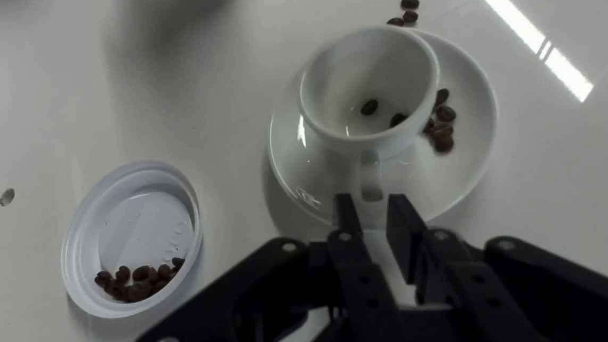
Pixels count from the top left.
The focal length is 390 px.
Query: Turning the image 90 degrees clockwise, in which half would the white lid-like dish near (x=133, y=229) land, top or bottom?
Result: Top.
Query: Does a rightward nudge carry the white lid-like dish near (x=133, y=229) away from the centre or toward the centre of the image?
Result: Toward the centre.
